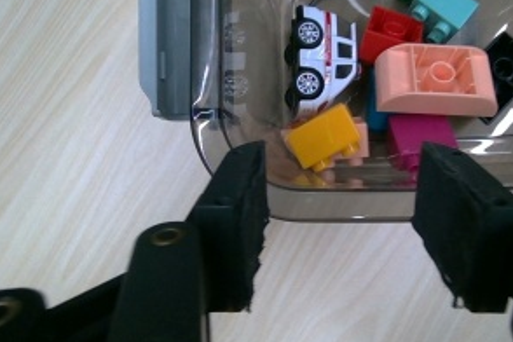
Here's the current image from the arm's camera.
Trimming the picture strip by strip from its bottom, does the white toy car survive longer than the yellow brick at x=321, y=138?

yes

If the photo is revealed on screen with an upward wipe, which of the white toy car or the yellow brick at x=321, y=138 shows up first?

the yellow brick

